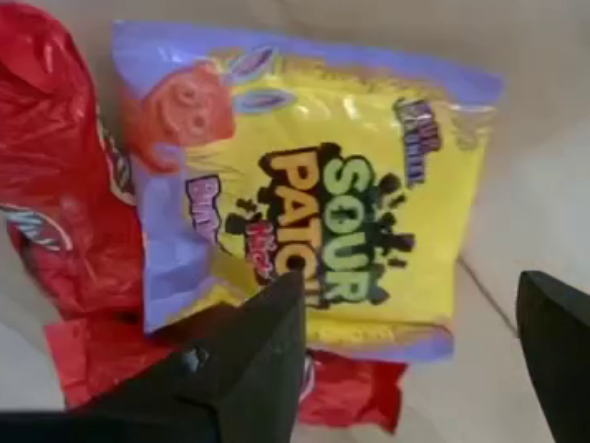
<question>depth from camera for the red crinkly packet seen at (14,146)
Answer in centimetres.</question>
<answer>10.8 centimetres</answer>
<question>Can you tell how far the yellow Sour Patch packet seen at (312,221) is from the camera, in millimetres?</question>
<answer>120 millimetres</answer>
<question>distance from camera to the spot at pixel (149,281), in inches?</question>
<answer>4.9 inches</answer>
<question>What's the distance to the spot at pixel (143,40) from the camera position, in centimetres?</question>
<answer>11.3 centimetres</answer>
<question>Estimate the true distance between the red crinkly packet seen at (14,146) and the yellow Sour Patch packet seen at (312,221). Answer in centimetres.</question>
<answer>5.8 centimetres</answer>
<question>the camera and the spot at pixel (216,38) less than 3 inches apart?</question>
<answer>No</answer>
